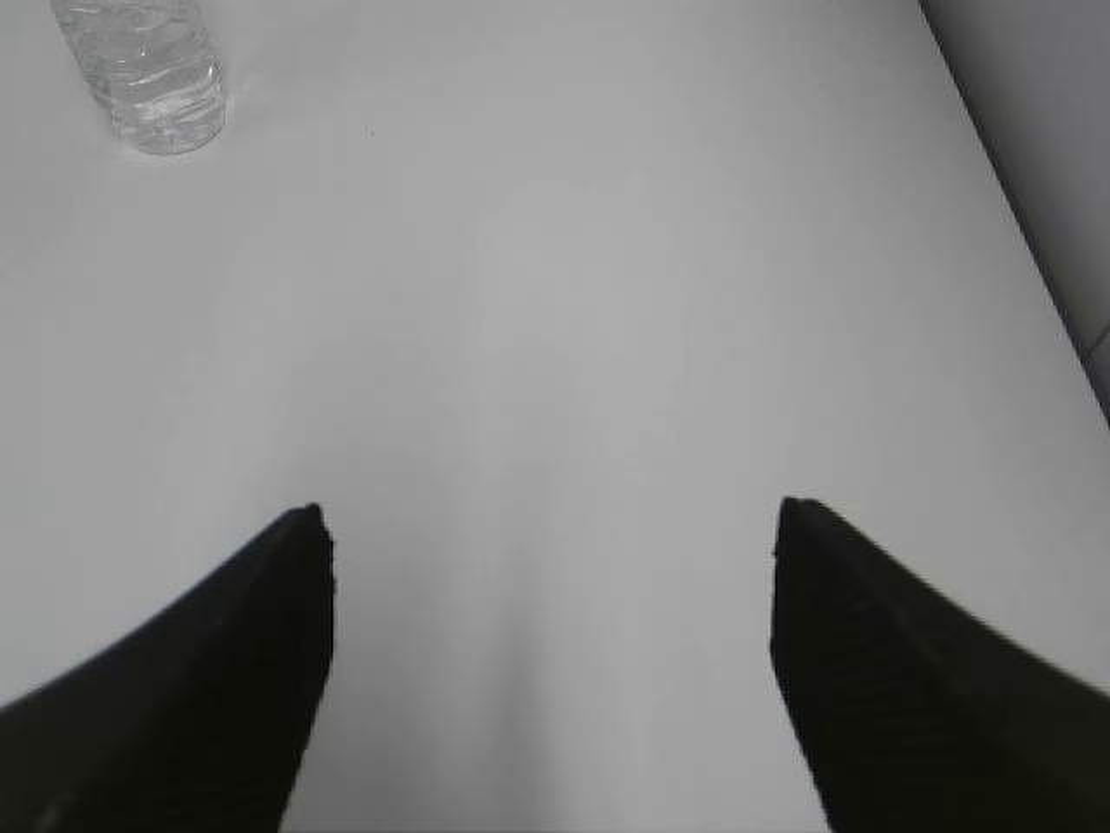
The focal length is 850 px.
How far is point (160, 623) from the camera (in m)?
0.088
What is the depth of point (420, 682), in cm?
34.3
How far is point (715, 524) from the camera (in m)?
0.391
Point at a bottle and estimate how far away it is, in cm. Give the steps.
Pixel: (148, 72)
Endpoints: (88, 88), (212, 42)
Size in the image = sqrt((212 - 88)^2 + (88 - 42)^2) = 132 px
Real size ≈ 7.1 cm
Depth = focal length * real size / size in the image = 850 * 7.1 / 132 = 45.7 cm
